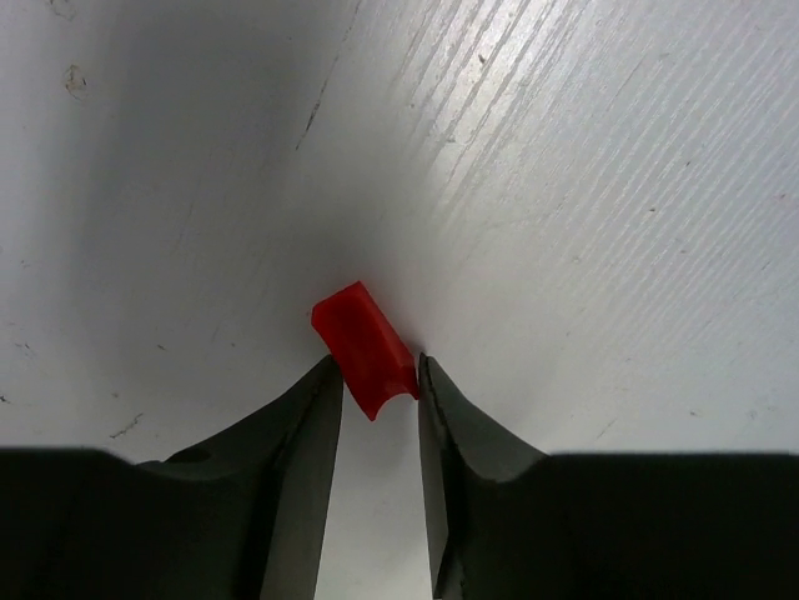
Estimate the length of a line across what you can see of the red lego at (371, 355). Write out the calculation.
Physical span ≈ 3.2 cm
Edges: (335, 294), (395, 397)
Span in pixels = √((395 − 335)² + (397 − 294)²) = 119 px
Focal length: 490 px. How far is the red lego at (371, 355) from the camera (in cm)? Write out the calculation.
Depth = focal length × physical span / span in pixels = 490 × 3.2 / 119 = 13.2 cm
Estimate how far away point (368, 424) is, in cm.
16.2
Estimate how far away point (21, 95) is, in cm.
10.9
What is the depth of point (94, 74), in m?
0.107
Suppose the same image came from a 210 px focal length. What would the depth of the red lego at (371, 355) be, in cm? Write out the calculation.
Depth = focal length × physical span / span in pixels = 210 × 3.2 / 119 = 5.6 cm
